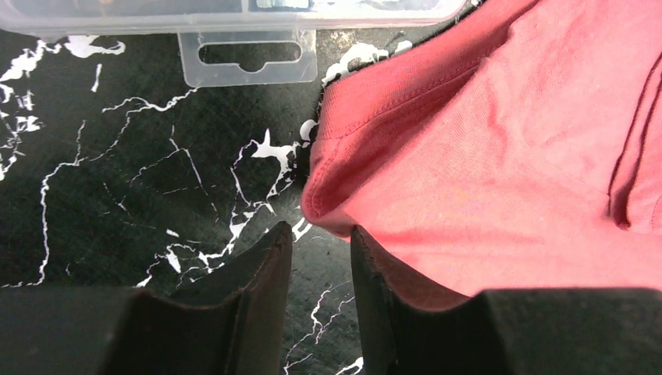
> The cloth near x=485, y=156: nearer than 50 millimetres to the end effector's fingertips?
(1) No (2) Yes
1
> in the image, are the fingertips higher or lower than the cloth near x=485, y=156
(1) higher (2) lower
2
